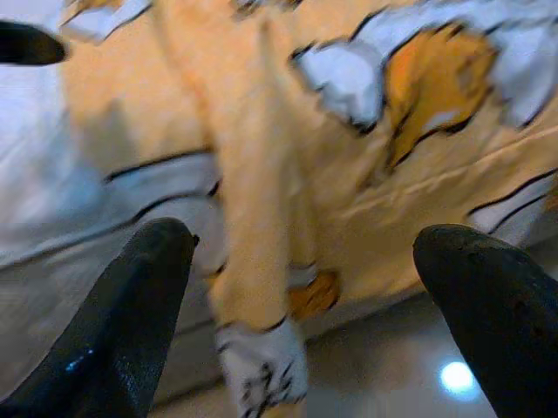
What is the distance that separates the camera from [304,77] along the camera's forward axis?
348mm

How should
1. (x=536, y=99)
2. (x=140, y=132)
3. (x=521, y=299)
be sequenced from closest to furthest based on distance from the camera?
1. (x=521, y=299)
2. (x=140, y=132)
3. (x=536, y=99)

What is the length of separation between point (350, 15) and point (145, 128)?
0.249 meters

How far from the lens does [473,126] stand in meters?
0.378

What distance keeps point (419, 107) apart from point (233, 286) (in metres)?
0.264

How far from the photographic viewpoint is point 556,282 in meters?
0.066

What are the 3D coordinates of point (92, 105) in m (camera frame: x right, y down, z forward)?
(-0.181, -0.100, 0.344)

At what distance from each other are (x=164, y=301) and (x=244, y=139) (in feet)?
0.832

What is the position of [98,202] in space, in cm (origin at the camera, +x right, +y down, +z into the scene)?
(-17.2, -0.5, 33.9)

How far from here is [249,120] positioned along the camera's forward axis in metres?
0.321

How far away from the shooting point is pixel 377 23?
0.370 meters

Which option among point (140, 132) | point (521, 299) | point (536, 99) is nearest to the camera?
point (521, 299)

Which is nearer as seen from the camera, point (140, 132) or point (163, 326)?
point (163, 326)

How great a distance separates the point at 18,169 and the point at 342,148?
12.34 inches

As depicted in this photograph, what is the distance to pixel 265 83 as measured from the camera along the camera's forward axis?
0.326 m

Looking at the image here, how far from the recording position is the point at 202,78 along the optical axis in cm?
33.4

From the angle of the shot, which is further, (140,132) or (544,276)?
(140,132)

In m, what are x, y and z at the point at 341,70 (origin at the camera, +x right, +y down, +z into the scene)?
(0.063, -0.138, 0.354)

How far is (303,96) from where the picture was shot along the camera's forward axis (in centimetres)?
34.2

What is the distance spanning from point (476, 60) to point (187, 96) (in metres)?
0.296

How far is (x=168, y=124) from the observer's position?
328mm

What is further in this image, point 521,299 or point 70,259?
point 70,259

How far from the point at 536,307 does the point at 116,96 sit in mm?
367
